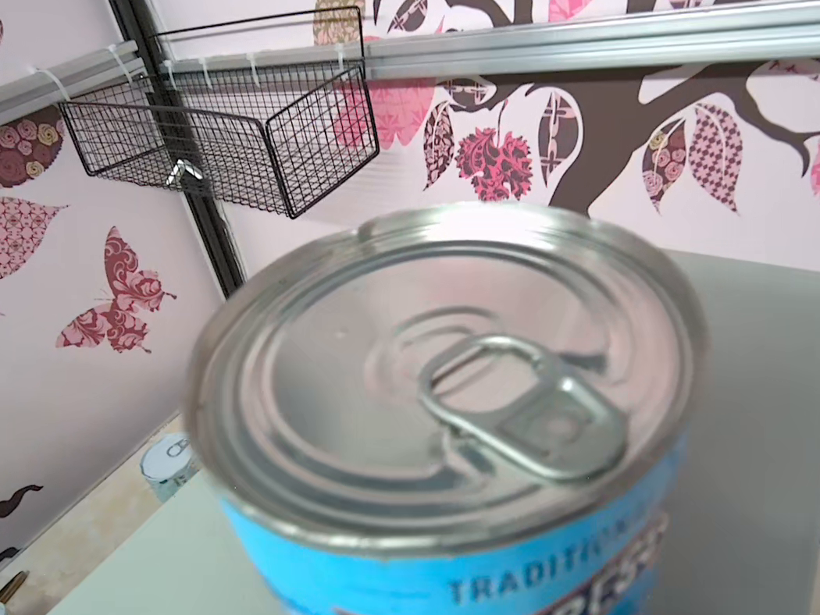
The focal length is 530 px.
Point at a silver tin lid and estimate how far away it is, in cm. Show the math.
Pixel: (445, 379)
Edges: (185, 415), (705, 344)
Apparent size = sqrt((705 - 185)^2 + (415 - 344)^2) = 525 px
Real size ≈ 8.2 cm
Distance from the camera = focal length * real size / apparent size = 530 * 8.2 / 525 = 8.3 cm
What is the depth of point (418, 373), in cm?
8.6
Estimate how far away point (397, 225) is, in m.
0.120
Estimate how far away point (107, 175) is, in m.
0.665
